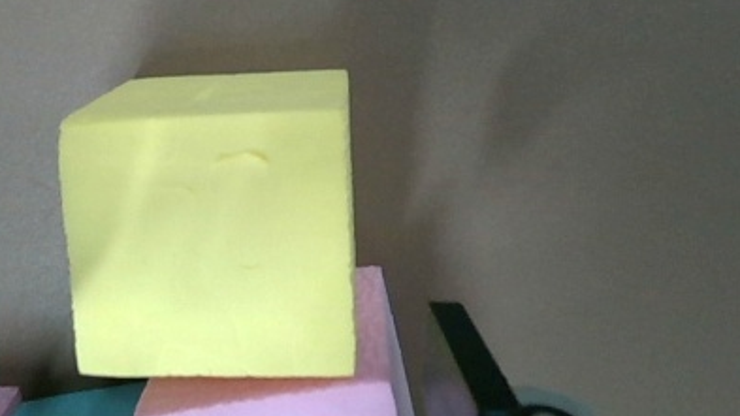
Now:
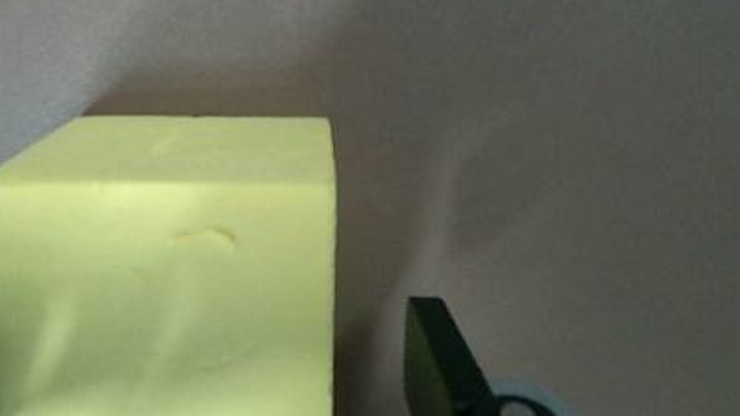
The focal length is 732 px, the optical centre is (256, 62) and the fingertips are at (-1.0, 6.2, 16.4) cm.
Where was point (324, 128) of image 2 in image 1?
[342, 75]
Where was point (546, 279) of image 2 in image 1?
[574, 174]
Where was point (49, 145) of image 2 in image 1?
[113, 98]
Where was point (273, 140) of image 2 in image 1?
[298, 84]
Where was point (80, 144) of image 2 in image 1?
[137, 95]
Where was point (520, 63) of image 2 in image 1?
out of view
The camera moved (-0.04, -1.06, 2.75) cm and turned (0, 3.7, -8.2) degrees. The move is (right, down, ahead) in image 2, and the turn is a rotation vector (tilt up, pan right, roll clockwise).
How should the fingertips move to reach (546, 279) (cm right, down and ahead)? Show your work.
Match in image 1: (574, 174)
Lens distortion: small
With the camera's turn undone = (574, 174) rotated by (0, -3.7, 8.2) degrees = (501, 211)
Parallax in y = 211 − 279 = -68 px
Pixels from centre = 211 − 62 = 149 px
Depth = (focal length × move down − pixels from centre × move ahead) / parallax = (732 × (-1.06) − 149 × 2.75) / (-68) = (-775.92 − 409.75) / (-68) = -1185.67 / (-68) = 17.4 cm
Right of the camera = (x − centre x) × depth / focal length = (546 − 256) × 17.4 / 732 = 6.9 cm
Down from the camera = (y − centre y) × depth / focal length = (279 − 62) × 17.4 / 732 = 5.2 cm
Offset = (right, down, depth) − fingertips = (6.9, 5.2, 17.4) − (-1.0, 6.2, 16.4) = (7.9, -1.0, 1.0) cm
Between the fingers? no
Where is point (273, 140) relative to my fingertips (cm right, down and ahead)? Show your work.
Match in image 1: (298, 84)
Lens distortion: small
With the camera's turn undone = (298, 84) rotated by (0, -3.7, 8.2) degrees = (247, 86)
Parallax in y = 86 − 140 = -54 px
Pixels from centre = 86 − 62 = 24 px
Depth = (focal length × move down − pixels from centre × move ahead) / parallax = (732 × (-1.06) − 24 × 2.75) / (-54) = (-775.92 − 66) / (-54) = -841.92 / (-54) = 15.6 cm
Right of the camera = (x − centre x) × depth / focal length = (273 − 256) × 15.6 / 732 = 0.4 cm
Down from the camera = (y − centre y) × depth / focal length = (140 − 62) × 15.6 / 732 = 1.7 cm
Offset = (right, down, depth) − fingertips = (0.4, 1.7, 15.6) − (-1.0, 6.2, 16.4) = (1.4, -4.5, -0.8) cm
Between the fingers? no
